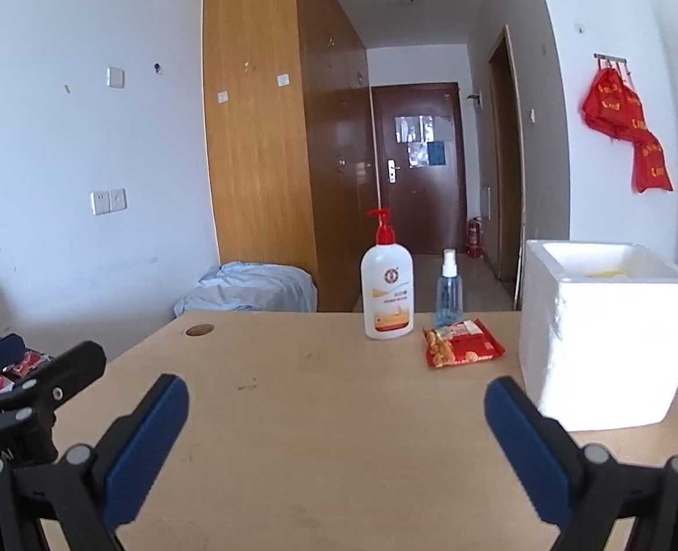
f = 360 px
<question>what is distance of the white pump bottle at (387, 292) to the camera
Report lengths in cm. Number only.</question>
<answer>52.4</answer>
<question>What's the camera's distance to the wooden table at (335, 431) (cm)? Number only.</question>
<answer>34.8</answer>
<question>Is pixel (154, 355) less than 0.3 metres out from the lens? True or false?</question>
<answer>false</answer>
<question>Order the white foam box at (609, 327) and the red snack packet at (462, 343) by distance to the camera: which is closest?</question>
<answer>white foam box</answer>
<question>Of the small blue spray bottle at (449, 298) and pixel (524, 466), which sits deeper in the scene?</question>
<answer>small blue spray bottle at (449, 298)</answer>
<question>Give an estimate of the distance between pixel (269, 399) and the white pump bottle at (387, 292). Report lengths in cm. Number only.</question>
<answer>22.9</answer>
